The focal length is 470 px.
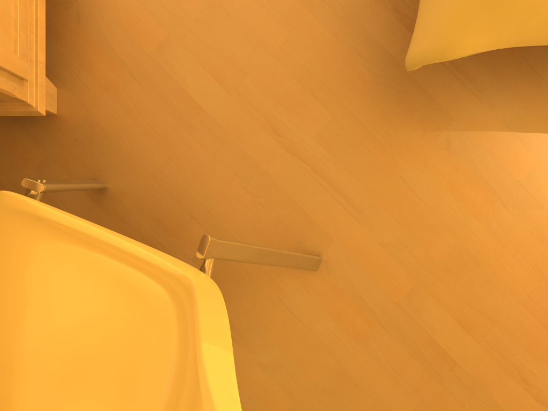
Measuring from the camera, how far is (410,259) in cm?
108

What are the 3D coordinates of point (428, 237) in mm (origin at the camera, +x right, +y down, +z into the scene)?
(351, 74, 1079)

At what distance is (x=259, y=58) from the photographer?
1.08 metres

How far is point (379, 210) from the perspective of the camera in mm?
1078

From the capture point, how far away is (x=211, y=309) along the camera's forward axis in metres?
0.54

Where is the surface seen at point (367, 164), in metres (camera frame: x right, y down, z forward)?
(0.21, -0.09, 1.08)

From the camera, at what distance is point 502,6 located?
68 cm

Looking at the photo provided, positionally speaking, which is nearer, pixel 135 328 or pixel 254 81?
pixel 135 328

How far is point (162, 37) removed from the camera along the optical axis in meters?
1.08

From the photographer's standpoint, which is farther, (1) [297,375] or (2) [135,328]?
(1) [297,375]

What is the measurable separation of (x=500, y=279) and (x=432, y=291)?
0.52 feet

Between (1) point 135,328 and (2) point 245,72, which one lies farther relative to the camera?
(2) point 245,72

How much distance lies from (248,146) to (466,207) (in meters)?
0.51

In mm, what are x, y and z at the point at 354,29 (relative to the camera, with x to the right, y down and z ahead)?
(183, -401, 1078)

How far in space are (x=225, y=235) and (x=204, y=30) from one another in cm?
47

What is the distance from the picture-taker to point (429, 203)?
1.08 m

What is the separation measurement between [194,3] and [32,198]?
639mm

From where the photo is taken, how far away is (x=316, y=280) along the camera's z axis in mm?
1078

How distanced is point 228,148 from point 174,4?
1.14ft

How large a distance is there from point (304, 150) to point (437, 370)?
58 centimetres

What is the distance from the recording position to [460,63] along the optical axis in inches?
42.5
